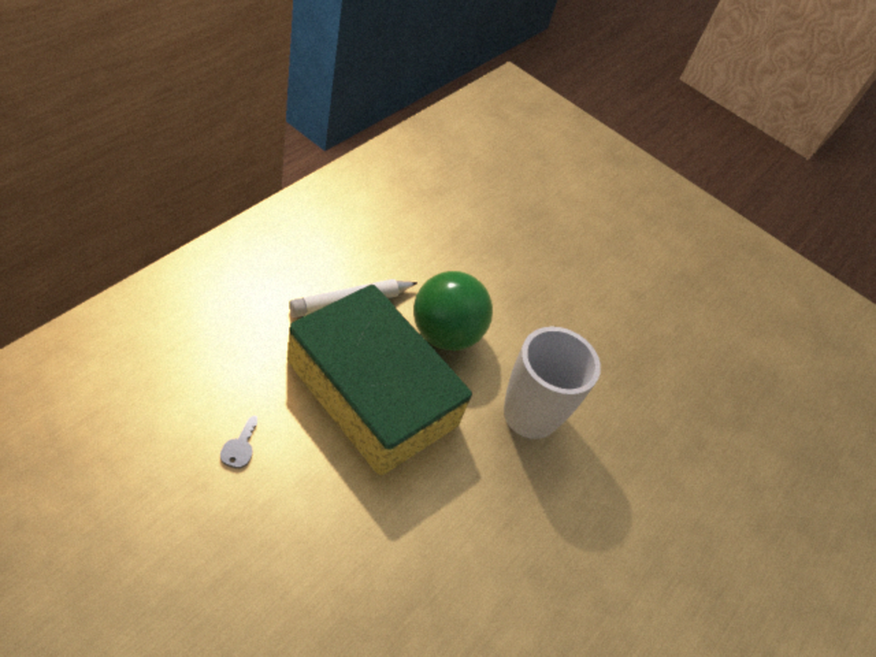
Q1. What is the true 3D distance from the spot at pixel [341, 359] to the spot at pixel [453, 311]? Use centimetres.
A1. 8

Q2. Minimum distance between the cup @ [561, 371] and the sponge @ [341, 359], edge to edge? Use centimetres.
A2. 3

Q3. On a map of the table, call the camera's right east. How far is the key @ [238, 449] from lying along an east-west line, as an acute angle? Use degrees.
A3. 74

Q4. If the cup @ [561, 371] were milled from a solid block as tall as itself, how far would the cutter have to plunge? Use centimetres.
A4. 6

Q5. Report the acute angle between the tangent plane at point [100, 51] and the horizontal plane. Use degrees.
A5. 90

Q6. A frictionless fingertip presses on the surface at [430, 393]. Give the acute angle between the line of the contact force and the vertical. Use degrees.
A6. 0

